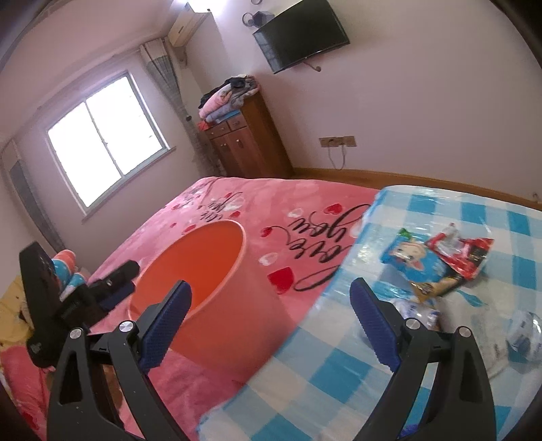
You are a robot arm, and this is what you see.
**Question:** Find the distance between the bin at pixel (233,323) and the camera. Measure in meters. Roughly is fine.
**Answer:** 0.21 m.

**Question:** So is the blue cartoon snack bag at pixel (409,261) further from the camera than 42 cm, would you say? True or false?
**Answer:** False.

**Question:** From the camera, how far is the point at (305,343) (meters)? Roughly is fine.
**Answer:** 0.24 m.

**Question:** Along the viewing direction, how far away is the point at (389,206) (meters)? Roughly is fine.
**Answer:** 0.37 m.

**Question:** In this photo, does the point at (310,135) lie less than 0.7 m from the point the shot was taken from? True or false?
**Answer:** False.

